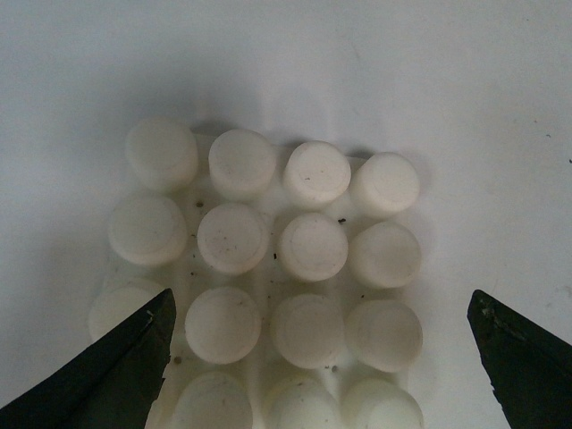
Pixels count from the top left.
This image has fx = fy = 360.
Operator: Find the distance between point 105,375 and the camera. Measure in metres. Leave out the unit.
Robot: 0.068
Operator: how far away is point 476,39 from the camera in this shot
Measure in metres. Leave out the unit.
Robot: 0.216
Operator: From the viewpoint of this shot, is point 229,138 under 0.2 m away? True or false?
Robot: true
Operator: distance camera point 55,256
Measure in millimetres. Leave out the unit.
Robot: 144
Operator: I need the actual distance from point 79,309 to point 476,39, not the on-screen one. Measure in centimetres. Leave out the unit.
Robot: 25.8
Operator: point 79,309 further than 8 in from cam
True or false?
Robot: false
